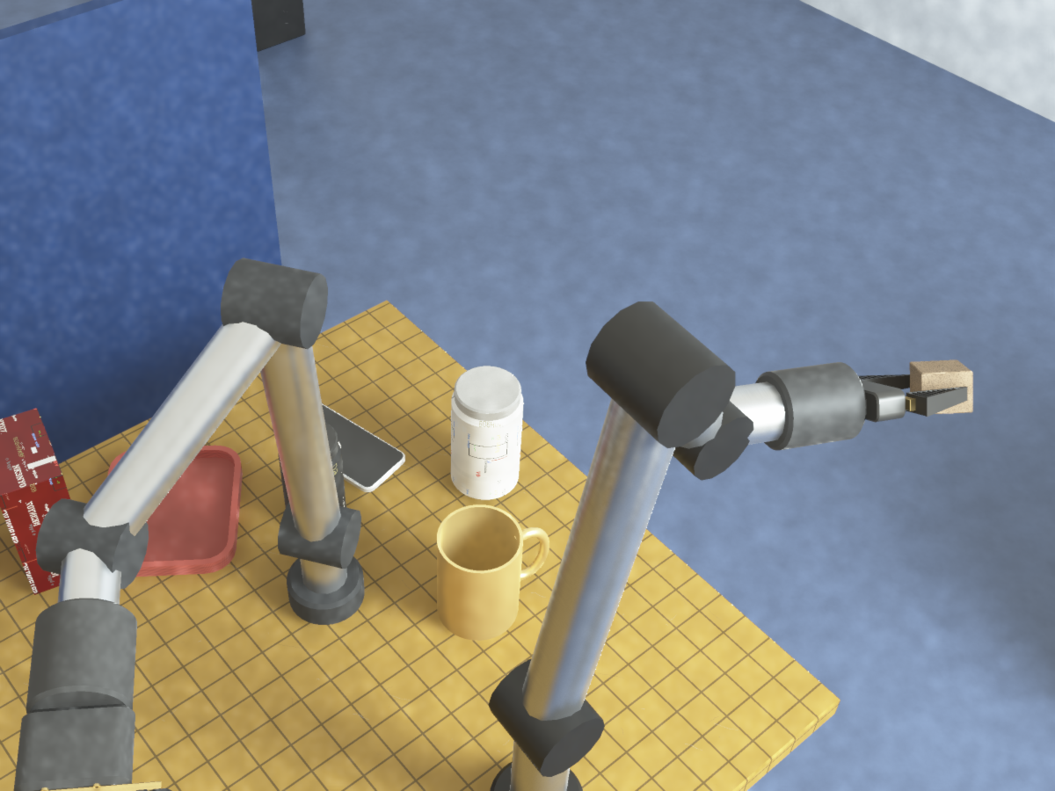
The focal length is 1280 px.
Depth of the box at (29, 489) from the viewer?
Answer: approx. 1.21 m
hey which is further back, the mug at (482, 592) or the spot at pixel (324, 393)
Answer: the spot at pixel (324, 393)
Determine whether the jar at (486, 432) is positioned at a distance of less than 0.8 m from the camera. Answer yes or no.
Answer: no
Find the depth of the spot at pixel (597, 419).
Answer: approx. 2.38 m
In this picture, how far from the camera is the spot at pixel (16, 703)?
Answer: approx. 1.22 m
